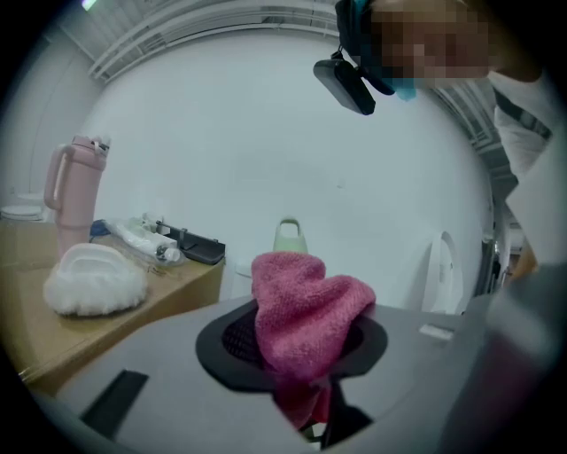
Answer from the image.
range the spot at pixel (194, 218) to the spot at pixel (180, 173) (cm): 22.7
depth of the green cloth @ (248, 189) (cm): No green cloth in view.
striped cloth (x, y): Not in view.
